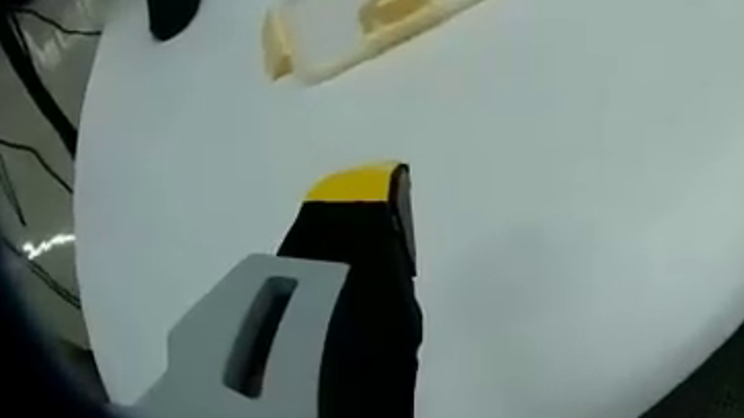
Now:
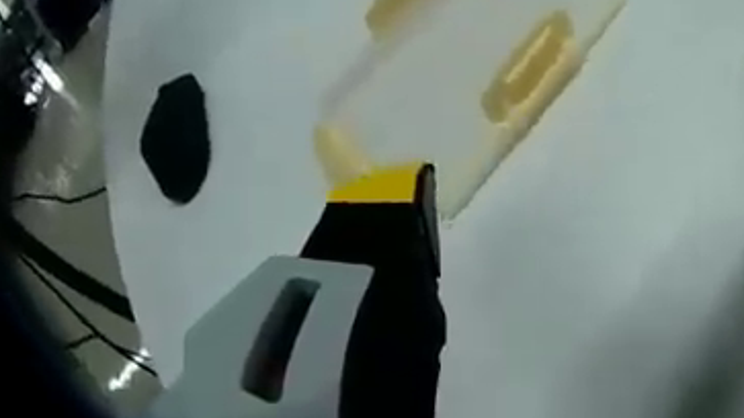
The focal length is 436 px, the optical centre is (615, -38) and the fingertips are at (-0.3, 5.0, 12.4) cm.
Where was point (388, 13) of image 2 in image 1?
out of view
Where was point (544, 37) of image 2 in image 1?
out of view
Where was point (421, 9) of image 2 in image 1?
out of view
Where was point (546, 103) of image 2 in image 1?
[410, 34]
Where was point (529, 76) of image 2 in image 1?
[397, 9]
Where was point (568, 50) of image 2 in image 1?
[435, 5]
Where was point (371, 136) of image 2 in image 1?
[296, 27]
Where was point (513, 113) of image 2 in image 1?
[380, 30]
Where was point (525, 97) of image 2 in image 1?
[392, 22]
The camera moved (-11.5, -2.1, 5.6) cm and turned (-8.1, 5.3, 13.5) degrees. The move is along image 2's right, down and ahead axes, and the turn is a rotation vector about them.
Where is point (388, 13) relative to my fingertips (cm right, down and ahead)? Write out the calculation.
Same point in image 1: out of view, so can't triangulate
Estimated depth ≈ 21.7 cm
Right of the camera ≈ -12.6 cm
Down from the camera ≈ 2.8 cm
From the fingertips = (right, down, depth) − fingertips = (-12.6, 2.8, 21.7) − (-0.3, 5.0, 12.4) = (-12.3, -2.2, 9.3) cm
Is that point where the fingertips would close? no
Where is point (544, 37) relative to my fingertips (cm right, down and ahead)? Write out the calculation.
Same point in image 1: out of view, so can't triangulate
Estimated depth ≈ 18.6 cm
Right of the camera = (x − centre x) × depth / focal length = (544 − 615) × 18.6 / 436 = -3.0 cm
Down from the camera = (y − centre y) × depth / focal length = (37 − (-38)) × 18.6 / 436 = 3.2 cm
From the fingertips = (right, down, depth) − fingertips = (-3.0, 3.2, 18.6) − (-0.3, 5.0, 12.4) = (-2.7, -1.8, 6.2) cm
Is that point where the fingertips would close? no
